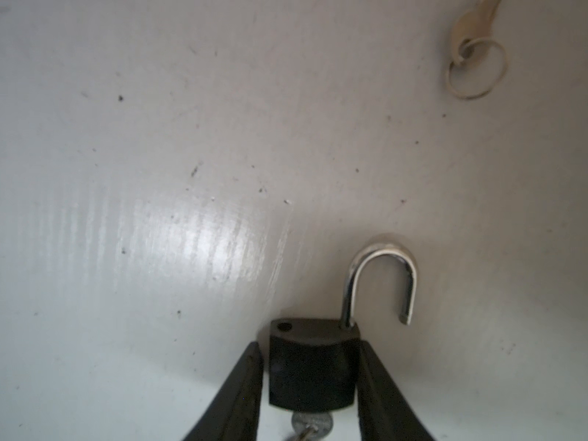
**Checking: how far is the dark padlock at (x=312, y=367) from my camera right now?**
0.084 meters, roughly.

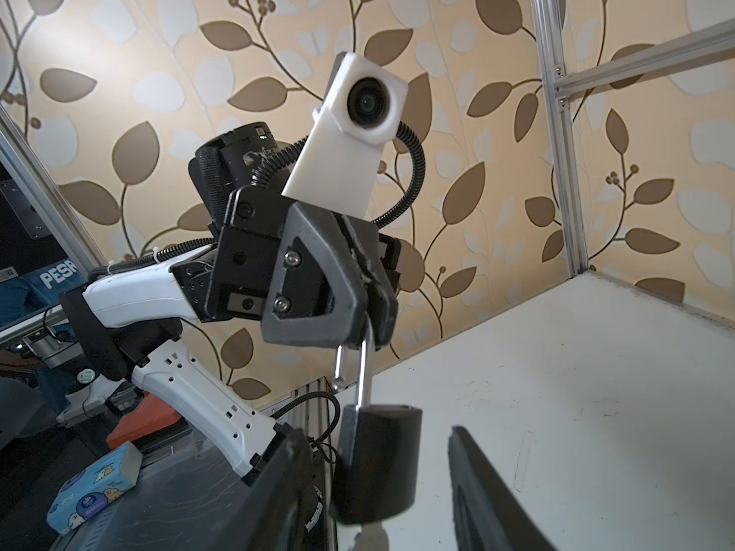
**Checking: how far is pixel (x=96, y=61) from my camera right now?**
0.544 meters, roughly.

